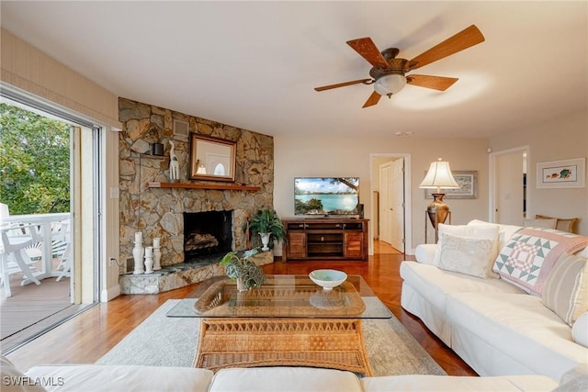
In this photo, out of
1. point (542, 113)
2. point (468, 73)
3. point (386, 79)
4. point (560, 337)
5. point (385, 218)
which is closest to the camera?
point (560, 337)

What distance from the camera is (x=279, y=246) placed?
15.4 ft

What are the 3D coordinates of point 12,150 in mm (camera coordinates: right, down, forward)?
(-2607, -425, 2410)

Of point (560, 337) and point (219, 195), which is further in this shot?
point (219, 195)

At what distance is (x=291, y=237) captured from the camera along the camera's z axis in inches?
175

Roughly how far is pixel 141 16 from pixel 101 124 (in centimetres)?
153

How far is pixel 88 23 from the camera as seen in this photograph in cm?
165

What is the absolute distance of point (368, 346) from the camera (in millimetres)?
1921

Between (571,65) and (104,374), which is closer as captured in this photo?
(104,374)

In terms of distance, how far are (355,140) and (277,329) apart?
13.0 feet

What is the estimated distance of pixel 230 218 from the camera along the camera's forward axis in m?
4.29

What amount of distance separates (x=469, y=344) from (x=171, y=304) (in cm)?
258

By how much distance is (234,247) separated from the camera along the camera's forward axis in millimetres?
4195

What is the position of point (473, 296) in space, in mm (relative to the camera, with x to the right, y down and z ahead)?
(1203, 671, 1743)

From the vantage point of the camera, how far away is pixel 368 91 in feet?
8.91

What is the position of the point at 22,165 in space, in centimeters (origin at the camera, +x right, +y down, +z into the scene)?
(-259, -29, 249)

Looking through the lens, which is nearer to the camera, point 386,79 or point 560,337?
point 560,337

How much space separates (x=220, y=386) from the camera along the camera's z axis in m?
0.93

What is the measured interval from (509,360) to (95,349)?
2645 millimetres

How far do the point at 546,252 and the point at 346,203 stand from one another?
2995 millimetres

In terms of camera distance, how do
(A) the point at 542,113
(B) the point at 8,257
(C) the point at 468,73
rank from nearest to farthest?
(C) the point at 468,73, (B) the point at 8,257, (A) the point at 542,113

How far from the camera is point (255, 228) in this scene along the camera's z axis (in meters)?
4.38

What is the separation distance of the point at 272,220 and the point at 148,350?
2693 millimetres
